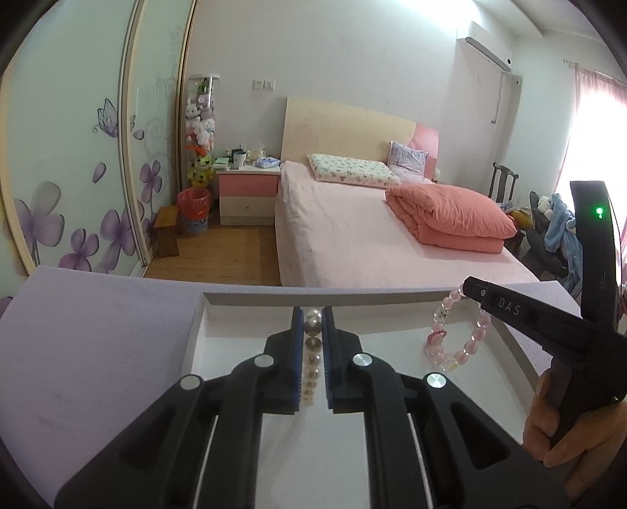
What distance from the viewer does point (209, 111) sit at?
4.631 ft

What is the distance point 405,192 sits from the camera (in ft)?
4.136

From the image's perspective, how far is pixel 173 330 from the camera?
19.4 cm

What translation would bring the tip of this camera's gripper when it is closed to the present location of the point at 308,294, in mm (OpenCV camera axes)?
(-4, 1, 90)

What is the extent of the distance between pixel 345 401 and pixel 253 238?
170.2 centimetres

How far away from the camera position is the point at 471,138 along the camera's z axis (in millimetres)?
2036

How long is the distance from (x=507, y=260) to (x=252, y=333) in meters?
1.539

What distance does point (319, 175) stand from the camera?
1.559 meters

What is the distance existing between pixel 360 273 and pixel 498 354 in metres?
0.634

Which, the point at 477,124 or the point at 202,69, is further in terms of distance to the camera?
the point at 477,124

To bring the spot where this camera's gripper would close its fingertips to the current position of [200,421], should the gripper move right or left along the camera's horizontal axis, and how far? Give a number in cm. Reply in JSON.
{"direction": "left", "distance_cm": 3.3}

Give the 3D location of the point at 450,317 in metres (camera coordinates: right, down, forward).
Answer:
(0.171, 0.076, 0.256)

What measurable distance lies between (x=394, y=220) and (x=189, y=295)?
3.943 ft

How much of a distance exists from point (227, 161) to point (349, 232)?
116.2 centimetres

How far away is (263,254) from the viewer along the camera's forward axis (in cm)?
156.2

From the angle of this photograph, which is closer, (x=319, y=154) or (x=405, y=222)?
(x=405, y=222)

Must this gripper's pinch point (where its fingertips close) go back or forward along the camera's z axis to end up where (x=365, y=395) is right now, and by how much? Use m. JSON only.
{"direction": "back", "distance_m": 0.066}

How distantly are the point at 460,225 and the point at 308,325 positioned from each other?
1152mm

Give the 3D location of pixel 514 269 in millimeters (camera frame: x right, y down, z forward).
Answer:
(1184, 78, 1044)

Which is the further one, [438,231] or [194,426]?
[438,231]

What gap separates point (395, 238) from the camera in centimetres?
108.7

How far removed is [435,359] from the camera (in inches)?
8.07

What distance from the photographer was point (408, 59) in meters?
1.512

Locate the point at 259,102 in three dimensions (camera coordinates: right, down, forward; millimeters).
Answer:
(-425, -1226, 1609)

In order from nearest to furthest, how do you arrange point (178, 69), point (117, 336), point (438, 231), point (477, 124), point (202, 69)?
point (117, 336) < point (438, 231) < point (178, 69) < point (202, 69) < point (477, 124)

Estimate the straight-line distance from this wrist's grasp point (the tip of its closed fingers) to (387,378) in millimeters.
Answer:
69

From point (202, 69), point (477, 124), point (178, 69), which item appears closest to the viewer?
point (178, 69)
